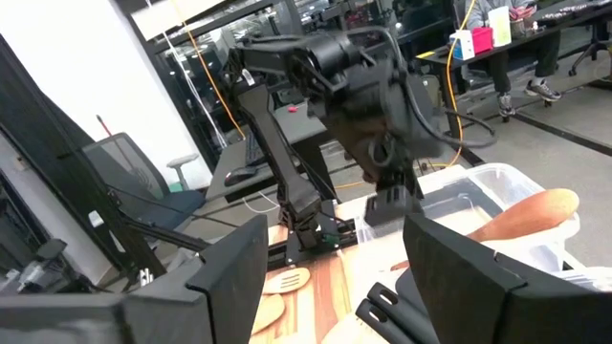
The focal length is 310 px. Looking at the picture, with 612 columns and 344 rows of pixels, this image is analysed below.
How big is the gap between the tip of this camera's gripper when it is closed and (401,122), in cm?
22.6

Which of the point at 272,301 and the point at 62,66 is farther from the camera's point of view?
the point at 62,66

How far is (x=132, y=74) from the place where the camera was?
117.84 inches

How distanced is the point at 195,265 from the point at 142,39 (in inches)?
147.25

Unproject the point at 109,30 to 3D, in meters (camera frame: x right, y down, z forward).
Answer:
(-1.883, -1.321, 2.849)

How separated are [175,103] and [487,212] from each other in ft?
11.142

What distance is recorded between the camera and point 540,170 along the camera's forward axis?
6.771 ft

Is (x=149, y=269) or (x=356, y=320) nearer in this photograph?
(x=356, y=320)

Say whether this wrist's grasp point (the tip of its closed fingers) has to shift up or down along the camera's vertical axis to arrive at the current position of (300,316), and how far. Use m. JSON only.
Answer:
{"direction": "down", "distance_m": 0.246}

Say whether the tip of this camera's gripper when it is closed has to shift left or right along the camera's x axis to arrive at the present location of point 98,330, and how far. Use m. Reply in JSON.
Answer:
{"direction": "left", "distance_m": 0.035}

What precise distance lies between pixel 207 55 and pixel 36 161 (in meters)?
1.891

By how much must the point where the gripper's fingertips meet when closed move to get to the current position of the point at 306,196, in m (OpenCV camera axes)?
(-0.020, 0.033, 0.530)

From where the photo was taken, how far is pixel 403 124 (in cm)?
31.1

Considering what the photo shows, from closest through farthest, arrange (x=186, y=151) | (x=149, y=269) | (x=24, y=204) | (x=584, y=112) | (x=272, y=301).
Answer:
(x=272, y=301) < (x=149, y=269) < (x=24, y=204) < (x=584, y=112) < (x=186, y=151)

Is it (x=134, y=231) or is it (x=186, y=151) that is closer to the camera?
(x=134, y=231)

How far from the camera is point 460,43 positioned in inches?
86.85

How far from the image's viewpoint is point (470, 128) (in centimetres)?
296.3

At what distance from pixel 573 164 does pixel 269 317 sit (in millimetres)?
2319

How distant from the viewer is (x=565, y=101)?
2812 mm

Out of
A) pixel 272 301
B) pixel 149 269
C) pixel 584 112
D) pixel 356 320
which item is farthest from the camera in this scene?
pixel 584 112

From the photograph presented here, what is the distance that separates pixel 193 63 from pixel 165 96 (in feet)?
1.622

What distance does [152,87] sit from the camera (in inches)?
121.99

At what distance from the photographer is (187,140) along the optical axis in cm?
335.7

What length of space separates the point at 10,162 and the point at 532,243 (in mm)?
2906

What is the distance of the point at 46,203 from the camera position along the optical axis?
2.294m

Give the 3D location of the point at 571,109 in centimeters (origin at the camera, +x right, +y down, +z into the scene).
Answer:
(225.4, -53.9, 264.9)

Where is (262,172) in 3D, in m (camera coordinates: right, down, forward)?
(-0.181, 0.003, 1.153)
